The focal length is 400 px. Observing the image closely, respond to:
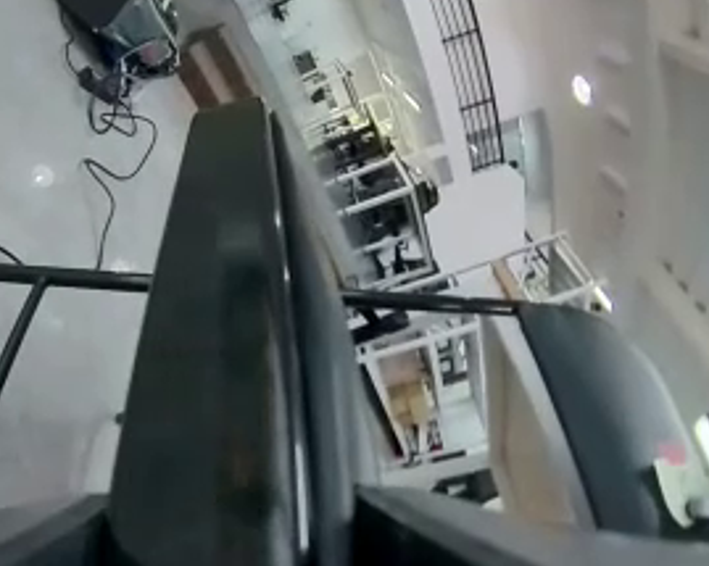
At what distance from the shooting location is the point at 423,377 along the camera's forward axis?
3310 mm

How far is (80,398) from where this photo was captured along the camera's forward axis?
516 millimetres

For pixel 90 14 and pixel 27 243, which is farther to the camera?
pixel 90 14

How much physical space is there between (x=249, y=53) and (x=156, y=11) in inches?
49.11

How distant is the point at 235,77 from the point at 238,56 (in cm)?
11.8

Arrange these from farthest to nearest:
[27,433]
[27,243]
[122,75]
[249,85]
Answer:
[249,85] → [122,75] → [27,243] → [27,433]

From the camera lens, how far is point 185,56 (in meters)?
1.420

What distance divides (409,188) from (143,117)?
3.112 meters

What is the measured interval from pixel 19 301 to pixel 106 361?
0.671ft

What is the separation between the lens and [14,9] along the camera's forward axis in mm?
560

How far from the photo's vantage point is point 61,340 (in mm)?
513

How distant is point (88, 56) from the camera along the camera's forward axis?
785 millimetres

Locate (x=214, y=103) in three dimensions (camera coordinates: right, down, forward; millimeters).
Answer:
(-558, -780, 1550)

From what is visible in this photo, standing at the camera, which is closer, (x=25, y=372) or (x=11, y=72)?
(x=25, y=372)

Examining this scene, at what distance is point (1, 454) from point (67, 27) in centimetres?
101.3

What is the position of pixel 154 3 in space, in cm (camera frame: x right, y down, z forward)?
(-44.0, -70.2, 77.8)

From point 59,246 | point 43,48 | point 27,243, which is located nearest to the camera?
point 27,243

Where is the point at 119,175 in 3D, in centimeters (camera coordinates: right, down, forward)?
(-54.5, -27.1, 82.2)

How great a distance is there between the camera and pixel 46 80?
2.058 ft

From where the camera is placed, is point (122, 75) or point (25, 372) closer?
point (25, 372)

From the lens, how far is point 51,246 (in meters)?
0.546

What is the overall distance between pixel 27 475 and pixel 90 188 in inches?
23.15

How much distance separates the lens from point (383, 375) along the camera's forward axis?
10.805 feet
